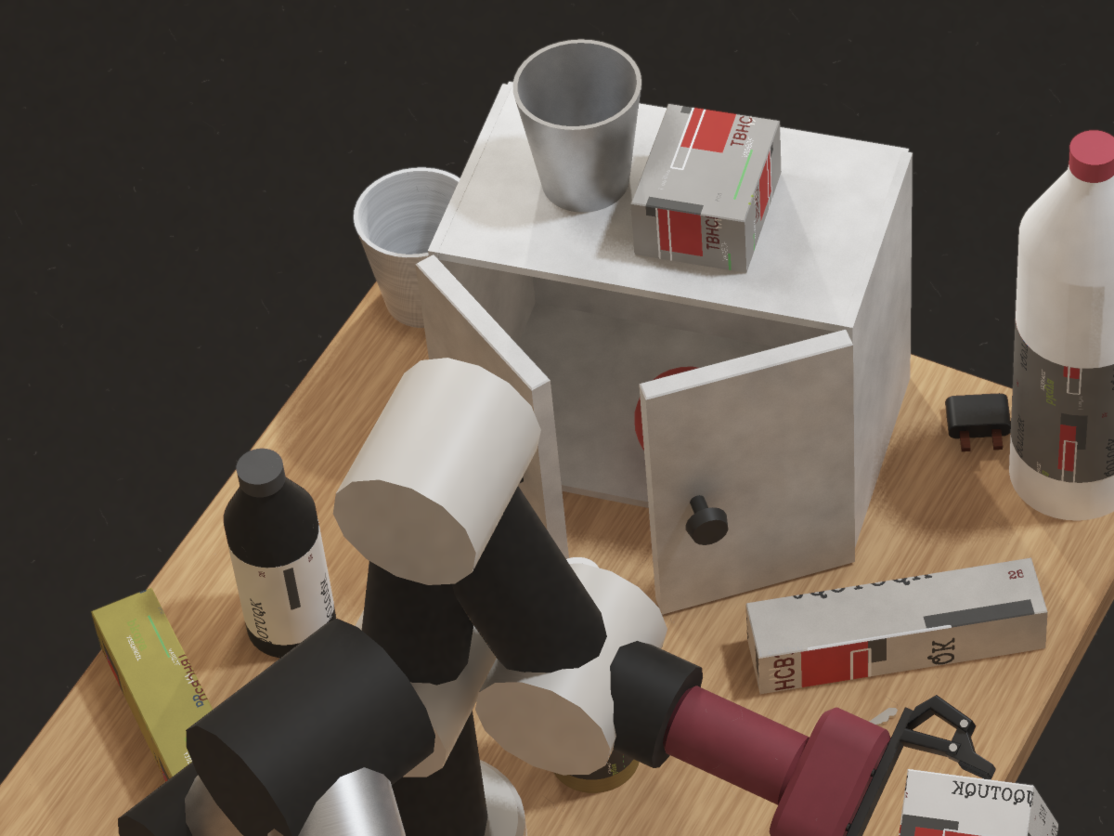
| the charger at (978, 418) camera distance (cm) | 247 |
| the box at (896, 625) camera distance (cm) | 232 |
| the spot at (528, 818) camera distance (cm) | 229 |
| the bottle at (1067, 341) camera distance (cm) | 229 |
